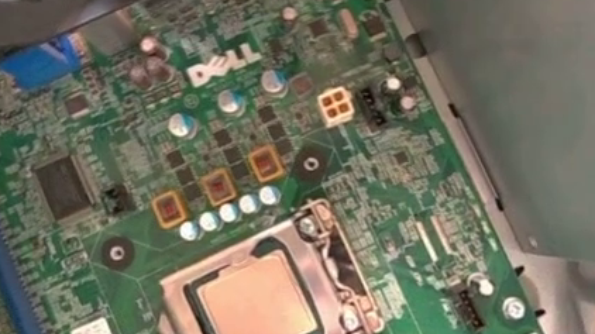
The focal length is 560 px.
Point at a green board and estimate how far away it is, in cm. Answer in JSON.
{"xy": [396, 188], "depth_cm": 20.1}
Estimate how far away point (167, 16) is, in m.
0.20
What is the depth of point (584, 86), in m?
0.12
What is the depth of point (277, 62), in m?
0.20
